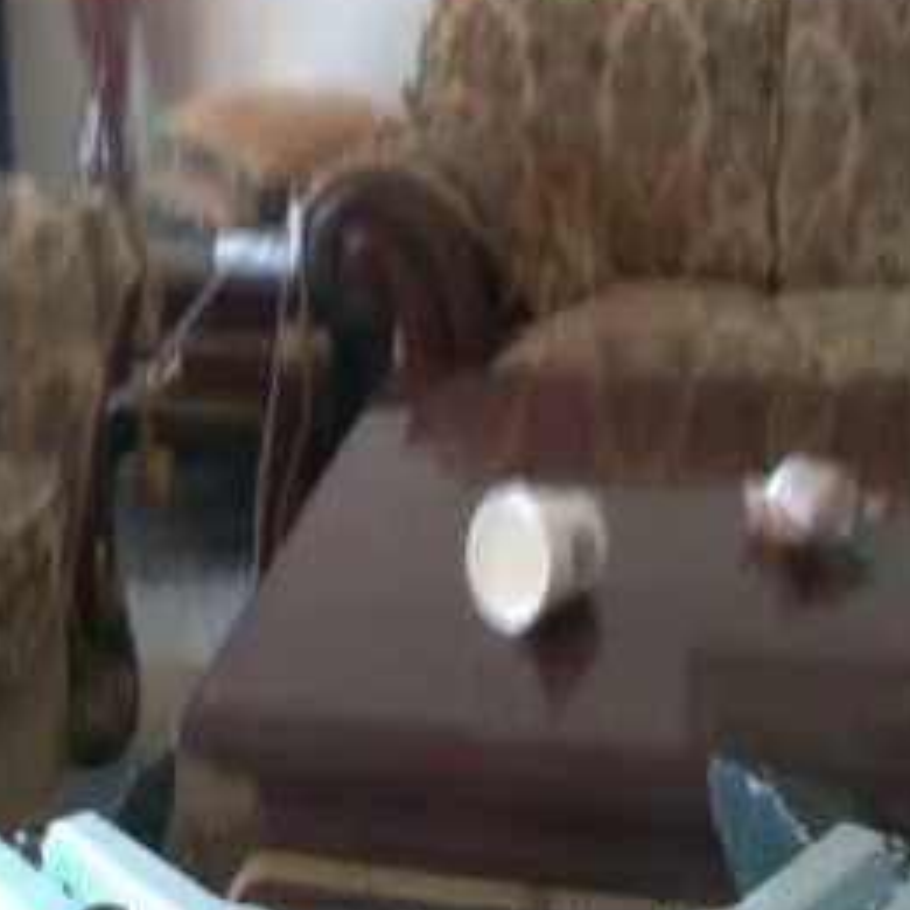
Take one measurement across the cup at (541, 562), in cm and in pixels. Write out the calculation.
Physical span ≈ 10.8 cm
Opposite edges: (463, 554), (602, 569)
Span in pixels = √((602 − 463)² + (569 − 554)²) = 140 px
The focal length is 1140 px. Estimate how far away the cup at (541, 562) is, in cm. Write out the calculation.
Distance = focal length × physical span / span in pixels = 1140 × 10.8 / 140 = 87.9 cm
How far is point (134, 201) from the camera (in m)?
2.594
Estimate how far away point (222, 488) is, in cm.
220.1
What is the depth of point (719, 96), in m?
2.314
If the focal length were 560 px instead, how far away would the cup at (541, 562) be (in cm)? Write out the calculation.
Distance = focal length × physical span / span in pixels = 560 × 10.8 / 140 = 43.2 cm
